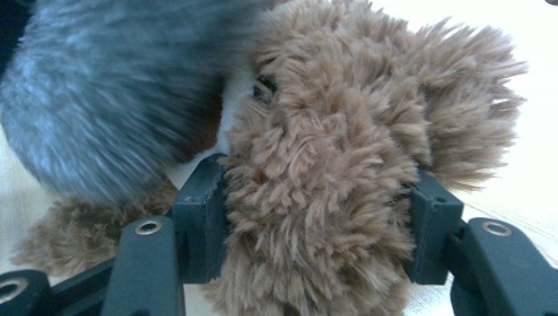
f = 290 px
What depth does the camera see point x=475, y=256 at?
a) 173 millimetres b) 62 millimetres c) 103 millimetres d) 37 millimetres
b) 62 millimetres
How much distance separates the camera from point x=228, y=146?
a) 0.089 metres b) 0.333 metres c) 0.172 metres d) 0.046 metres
a) 0.089 metres
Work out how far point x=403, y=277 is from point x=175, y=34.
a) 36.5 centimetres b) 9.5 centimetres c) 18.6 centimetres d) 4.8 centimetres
b) 9.5 centimetres
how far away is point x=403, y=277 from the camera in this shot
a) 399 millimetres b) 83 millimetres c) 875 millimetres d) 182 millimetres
b) 83 millimetres
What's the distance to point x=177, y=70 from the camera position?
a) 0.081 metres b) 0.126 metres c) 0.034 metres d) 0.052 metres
a) 0.081 metres
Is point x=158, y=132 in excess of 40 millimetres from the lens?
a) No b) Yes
b) Yes
